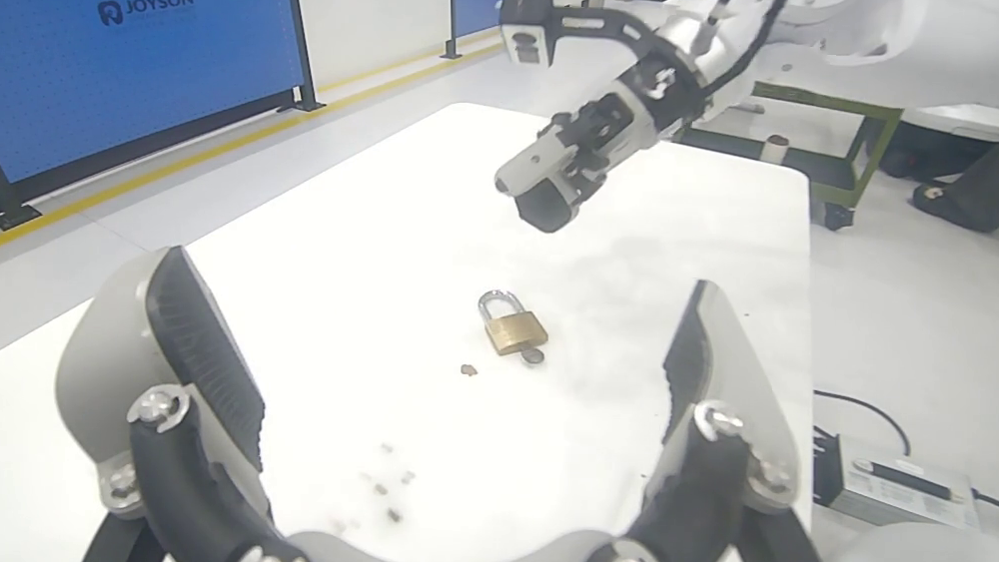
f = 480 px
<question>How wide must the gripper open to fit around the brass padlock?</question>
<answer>~4.4 centimetres</answer>
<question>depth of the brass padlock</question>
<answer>~40.2 centimetres</answer>
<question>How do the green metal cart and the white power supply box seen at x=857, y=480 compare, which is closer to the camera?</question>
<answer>The white power supply box</answer>
